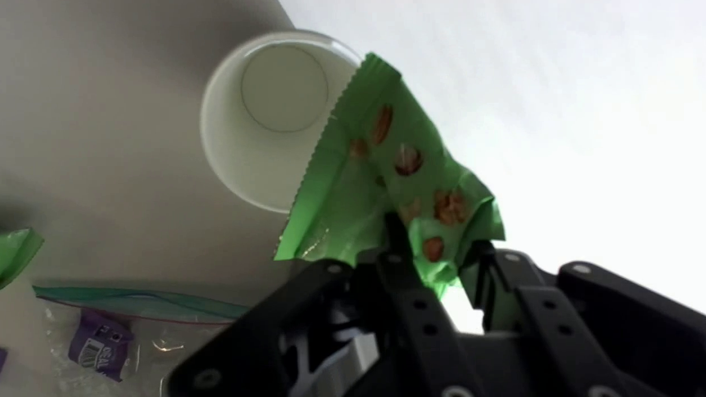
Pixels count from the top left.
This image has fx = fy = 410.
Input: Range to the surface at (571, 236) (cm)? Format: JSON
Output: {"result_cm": 42.3}
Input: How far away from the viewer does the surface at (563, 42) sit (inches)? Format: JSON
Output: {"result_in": 13.3}
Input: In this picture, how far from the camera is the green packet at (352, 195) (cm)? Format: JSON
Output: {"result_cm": 17.0}
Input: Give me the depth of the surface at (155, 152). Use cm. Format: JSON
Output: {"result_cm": 30.7}
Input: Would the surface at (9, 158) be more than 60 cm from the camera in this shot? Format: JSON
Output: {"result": false}
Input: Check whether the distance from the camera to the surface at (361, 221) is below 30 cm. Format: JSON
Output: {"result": true}
